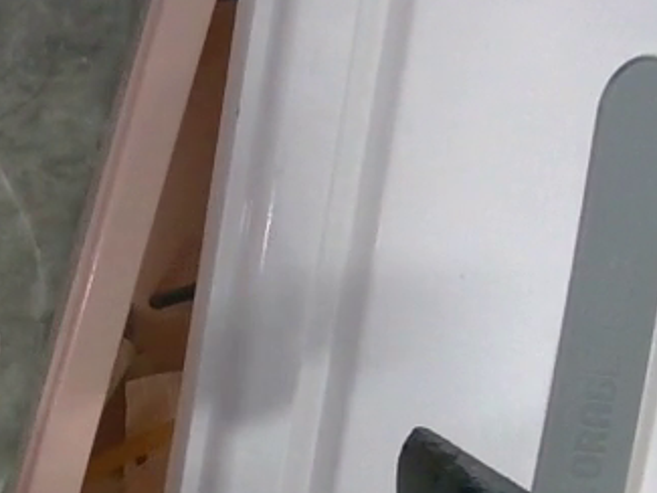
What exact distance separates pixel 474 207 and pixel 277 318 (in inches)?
2.23

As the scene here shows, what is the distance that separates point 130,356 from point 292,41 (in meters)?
0.172

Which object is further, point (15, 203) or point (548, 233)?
point (15, 203)

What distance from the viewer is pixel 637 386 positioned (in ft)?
0.797

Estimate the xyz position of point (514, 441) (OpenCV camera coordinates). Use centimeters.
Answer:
(4.5, 4.9, 22.2)

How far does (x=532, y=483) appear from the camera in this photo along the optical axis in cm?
22.6

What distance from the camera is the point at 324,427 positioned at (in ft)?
0.641

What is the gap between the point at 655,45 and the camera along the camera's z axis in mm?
241

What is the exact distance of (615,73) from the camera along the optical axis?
0.234m

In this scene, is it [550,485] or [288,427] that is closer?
[288,427]

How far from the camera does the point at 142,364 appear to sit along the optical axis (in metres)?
0.324

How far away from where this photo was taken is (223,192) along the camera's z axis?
183 millimetres

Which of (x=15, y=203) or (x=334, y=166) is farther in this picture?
(x=15, y=203)

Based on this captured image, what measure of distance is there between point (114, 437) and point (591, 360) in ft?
0.535

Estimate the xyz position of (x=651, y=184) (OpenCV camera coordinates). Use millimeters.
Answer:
(82, -15, 241)

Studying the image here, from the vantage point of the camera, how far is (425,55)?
20.8 centimetres

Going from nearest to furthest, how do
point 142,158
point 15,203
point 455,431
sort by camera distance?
point 142,158, point 455,431, point 15,203

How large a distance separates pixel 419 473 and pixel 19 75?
24.3 centimetres

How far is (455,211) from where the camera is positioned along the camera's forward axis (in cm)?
21.1

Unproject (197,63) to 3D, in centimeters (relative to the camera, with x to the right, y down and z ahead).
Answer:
(-3.0, -4.0, 19.6)

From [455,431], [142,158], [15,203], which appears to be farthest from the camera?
[15,203]

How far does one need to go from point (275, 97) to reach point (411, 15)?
0.041m

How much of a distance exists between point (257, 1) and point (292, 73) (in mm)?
16
